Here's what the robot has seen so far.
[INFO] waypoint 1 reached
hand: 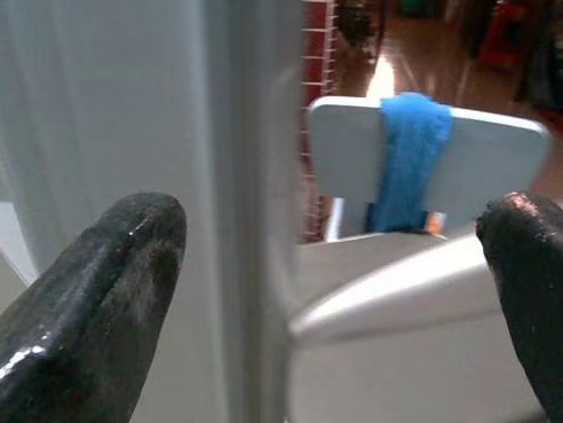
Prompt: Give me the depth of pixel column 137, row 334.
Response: 7.8 centimetres

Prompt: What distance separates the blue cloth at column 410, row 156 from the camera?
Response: 73.8 centimetres

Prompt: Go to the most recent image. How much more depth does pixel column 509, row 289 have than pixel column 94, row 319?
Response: 2.8 centimetres

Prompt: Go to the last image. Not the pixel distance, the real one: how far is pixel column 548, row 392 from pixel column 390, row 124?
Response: 69.3 centimetres

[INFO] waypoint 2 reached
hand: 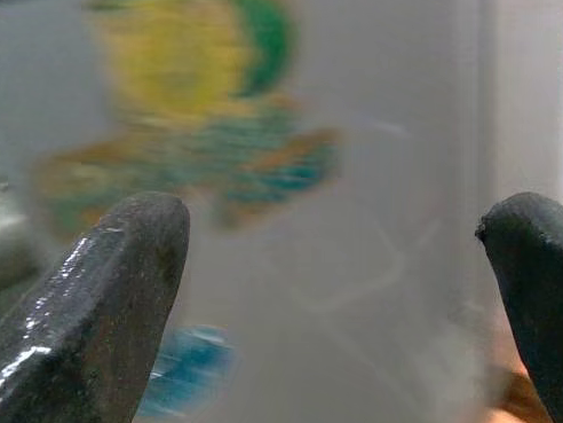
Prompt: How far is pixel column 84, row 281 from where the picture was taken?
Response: 6.7 centimetres

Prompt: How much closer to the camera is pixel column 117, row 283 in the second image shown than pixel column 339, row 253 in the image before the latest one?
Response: 72.1 centimetres

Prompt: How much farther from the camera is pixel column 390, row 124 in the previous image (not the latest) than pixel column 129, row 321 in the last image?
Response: 66.0 centimetres

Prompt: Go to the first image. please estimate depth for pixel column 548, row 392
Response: 7.7 centimetres

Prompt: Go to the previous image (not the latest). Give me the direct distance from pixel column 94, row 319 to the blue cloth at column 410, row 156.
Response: 72.2 centimetres

